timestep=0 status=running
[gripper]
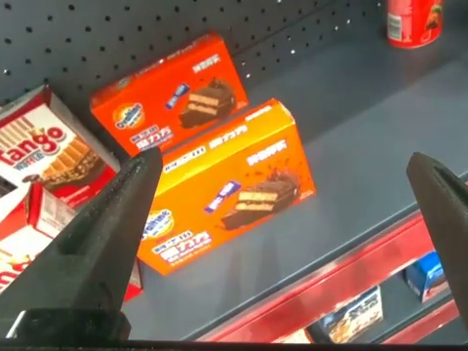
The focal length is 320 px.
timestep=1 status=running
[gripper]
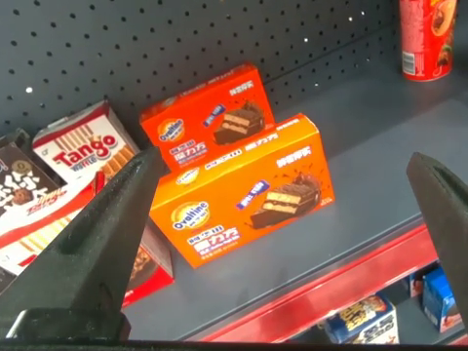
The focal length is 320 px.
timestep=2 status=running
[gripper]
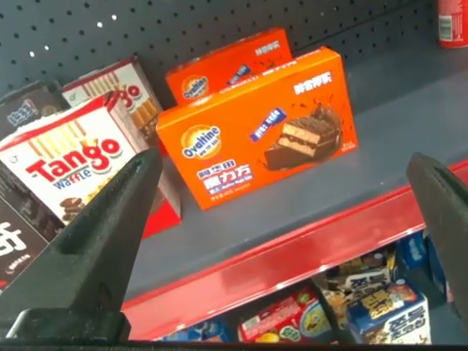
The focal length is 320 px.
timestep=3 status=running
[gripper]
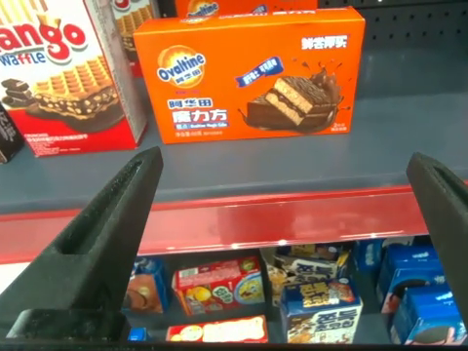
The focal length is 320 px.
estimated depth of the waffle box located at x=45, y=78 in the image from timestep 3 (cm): 26
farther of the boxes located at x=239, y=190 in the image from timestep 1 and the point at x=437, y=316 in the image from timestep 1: point at x=437, y=316 in the image from timestep 1
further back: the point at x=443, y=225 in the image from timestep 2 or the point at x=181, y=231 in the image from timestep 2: point at x=181, y=231 in the image from timestep 2
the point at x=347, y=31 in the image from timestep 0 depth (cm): 47
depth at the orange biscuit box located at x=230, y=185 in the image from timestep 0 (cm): 27
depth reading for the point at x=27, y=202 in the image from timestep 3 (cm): 27
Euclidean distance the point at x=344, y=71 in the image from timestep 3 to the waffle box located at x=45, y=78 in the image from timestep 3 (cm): 24
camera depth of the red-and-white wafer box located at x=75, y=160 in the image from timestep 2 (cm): 29
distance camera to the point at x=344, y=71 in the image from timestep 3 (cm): 25
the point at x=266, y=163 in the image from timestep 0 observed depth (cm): 27
